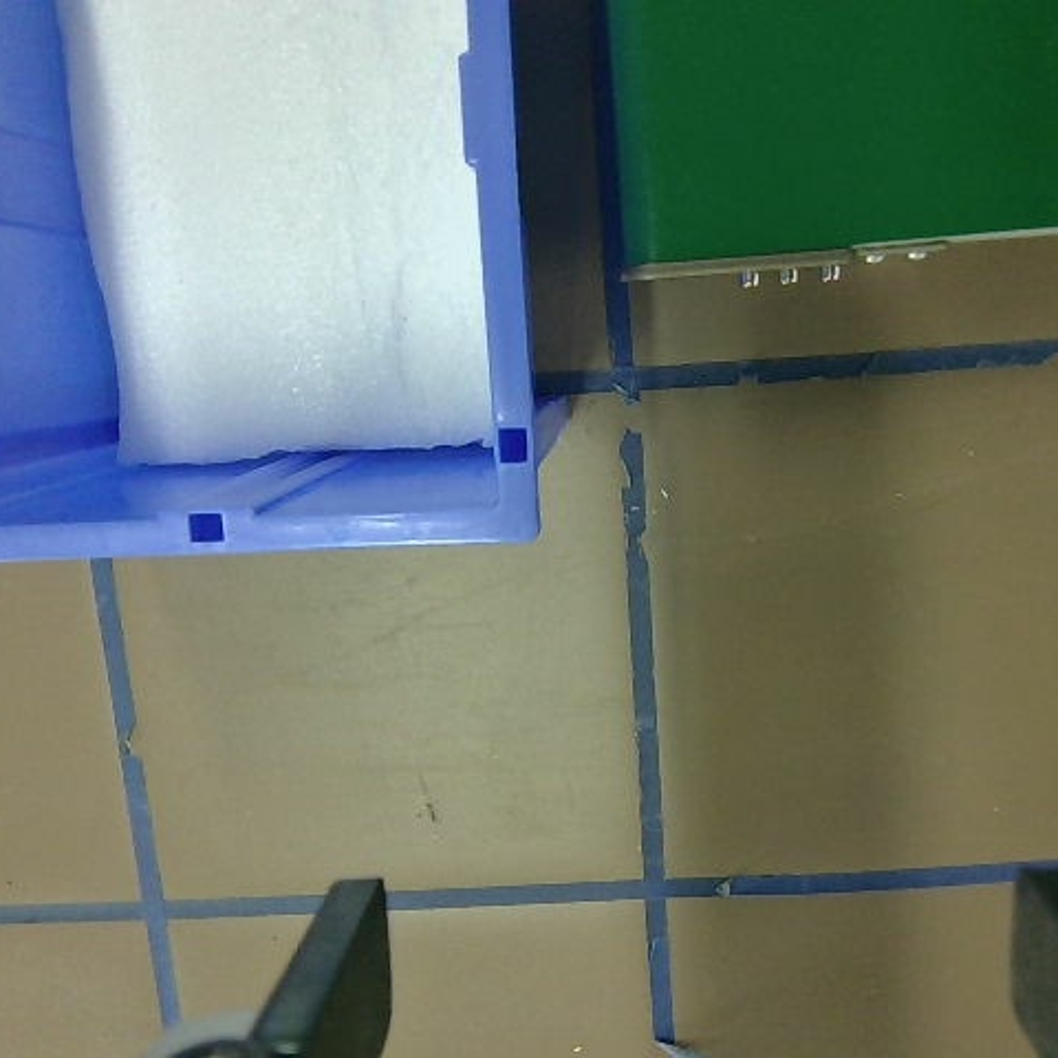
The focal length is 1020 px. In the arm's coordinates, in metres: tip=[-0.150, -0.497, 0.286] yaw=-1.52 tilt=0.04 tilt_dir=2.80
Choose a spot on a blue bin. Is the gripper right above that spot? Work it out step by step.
Blue bin: pixel (12, 472)
Spot straight below the gripper: (654, 563)
Error right in the image ≈ -0.225 m
Error up in the image ≈ 0.053 m
Image right, in the arm's axes = (cos(yaw), sin(yaw)) = (cos(-1.52), sin(-1.52)) = (0.051, -0.999)
Image up, in the arm's axes = (-sin(yaw), cos(yaw)) = (0.999, 0.051)
Move = error right * image right + error up * image up = -0.225 * (0.051, -0.999) + 0.053 * (0.999, 0.051) = (0.041, 0.227) m
Target = tip + move = (-0.150, -0.497) + (0.041, 0.227) = (-0.109, -0.270) m
Distance to move = sqrt(0.041^2 + 0.227^2) = 0.231 m
Lined up (within 0.02 m)? 0.231 >= 0.02, so no
